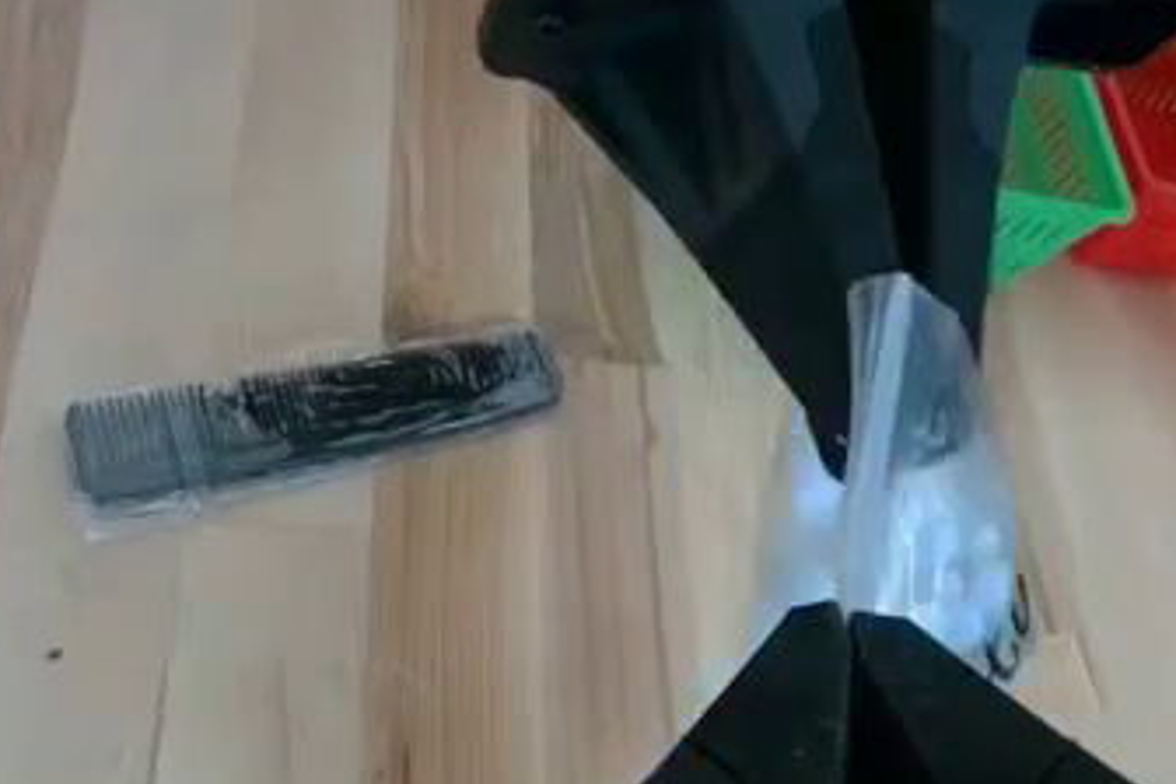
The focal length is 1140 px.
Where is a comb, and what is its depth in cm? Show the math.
Position in the image: (169, 446)
Edge pixels: (70, 463), (559, 374)
Apparent span = √((559 − 70)² + (463 − 374)²) = 497 px
Actual span ≈ 12.7 cm
Depth = focal length × actual span ÷ apparent span = 1140 × 12.7 ÷ 497 = 29.1 cm
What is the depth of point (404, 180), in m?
0.35
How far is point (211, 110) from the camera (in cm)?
33.8
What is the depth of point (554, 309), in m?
0.35
